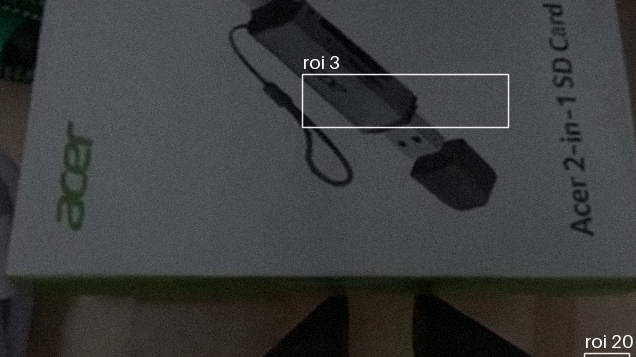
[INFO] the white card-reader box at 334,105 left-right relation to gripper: left
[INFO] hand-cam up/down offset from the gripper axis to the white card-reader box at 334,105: 1.7 inches up
